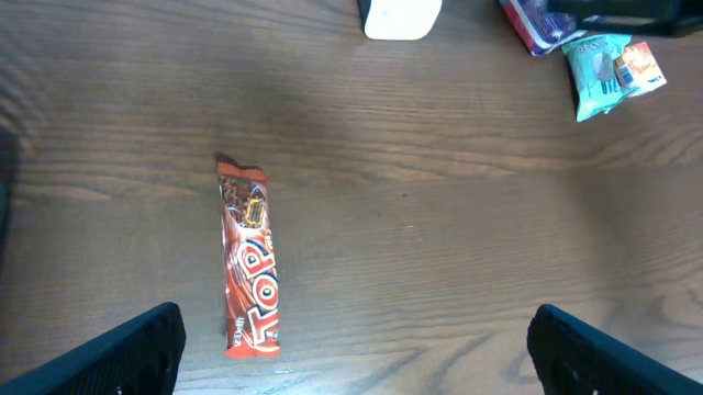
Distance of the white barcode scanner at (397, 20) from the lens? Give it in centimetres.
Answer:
The depth is 42.2 cm.
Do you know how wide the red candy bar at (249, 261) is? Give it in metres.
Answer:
It's about 0.045 m across.
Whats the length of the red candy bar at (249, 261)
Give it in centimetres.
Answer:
I'd guess 17.3 cm.
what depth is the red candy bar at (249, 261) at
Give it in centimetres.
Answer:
Roughly 32.2 cm.
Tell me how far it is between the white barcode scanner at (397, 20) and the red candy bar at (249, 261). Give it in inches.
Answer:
~12.7 in
